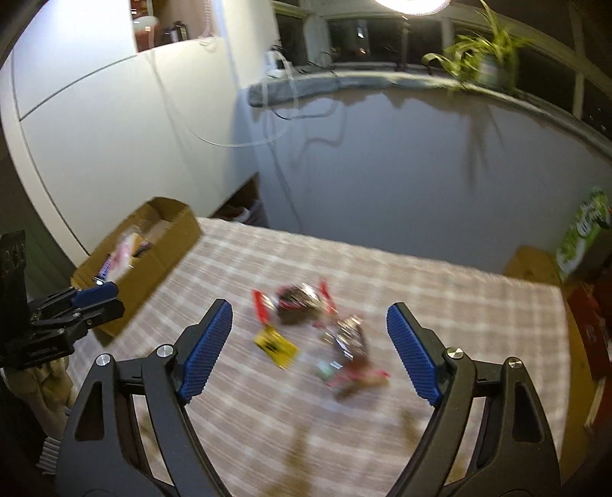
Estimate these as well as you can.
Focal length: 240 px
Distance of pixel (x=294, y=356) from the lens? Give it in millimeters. 226
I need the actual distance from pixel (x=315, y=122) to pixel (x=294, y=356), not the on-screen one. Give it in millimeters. 612
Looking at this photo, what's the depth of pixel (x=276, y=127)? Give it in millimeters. 682
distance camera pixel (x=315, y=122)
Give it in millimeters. 623
